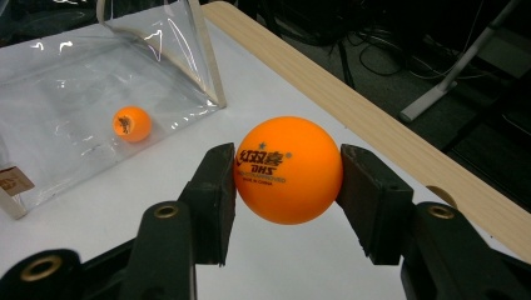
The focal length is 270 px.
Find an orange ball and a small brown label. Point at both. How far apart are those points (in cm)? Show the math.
Orange ball: pixel (288, 166), depth ≈ 8.2 cm
Small brown label: pixel (15, 184), depth ≈ 23.3 cm
Difference across the image ≈ 22.3 cm
Depth difference = 23.3 - 8.2 = 15.1 cm
Straight-line distance = sqrt(difference across the image^2 + depth difference^2) = sqrt(22.3^2 + 15.1^2) = 26.9 cm
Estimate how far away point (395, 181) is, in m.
0.07
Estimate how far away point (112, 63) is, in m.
0.39
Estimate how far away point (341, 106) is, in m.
0.42
